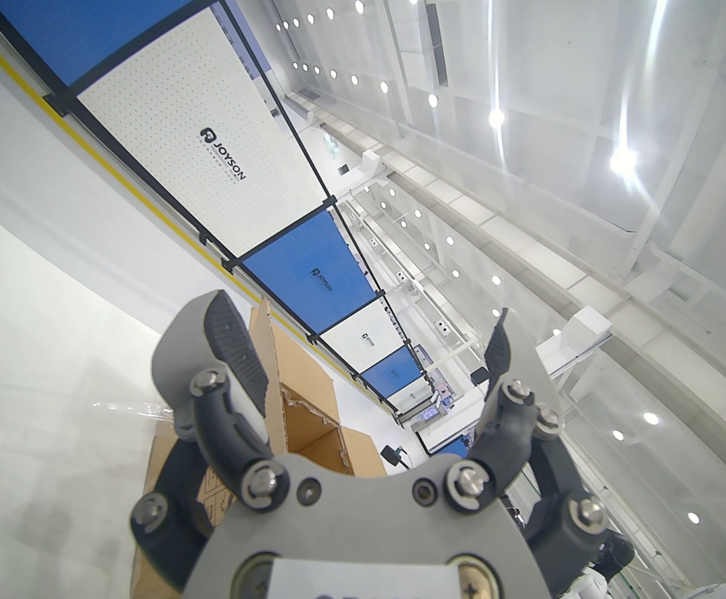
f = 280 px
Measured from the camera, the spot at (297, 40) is 451 inches away.
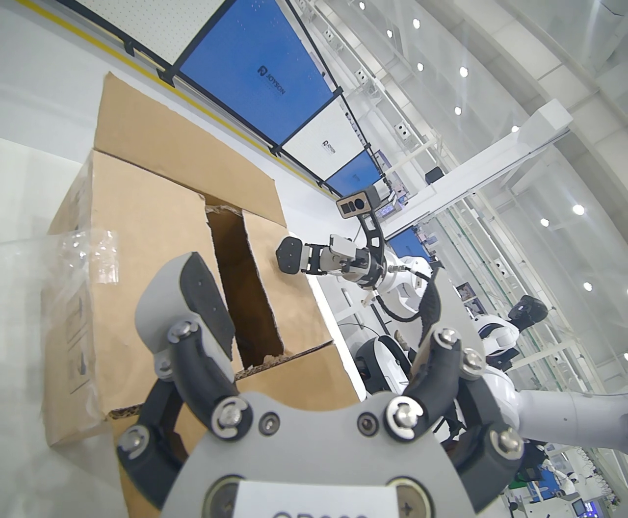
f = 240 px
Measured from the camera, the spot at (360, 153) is 165 inches away.
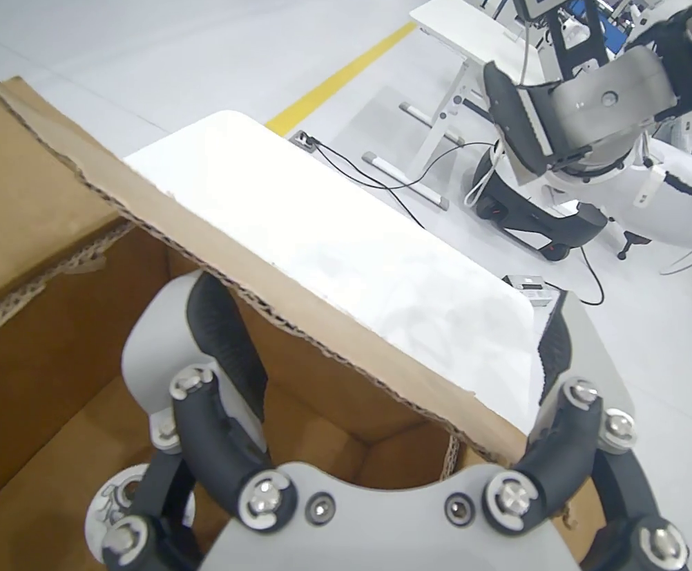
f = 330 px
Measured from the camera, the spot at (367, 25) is 109 inches away.
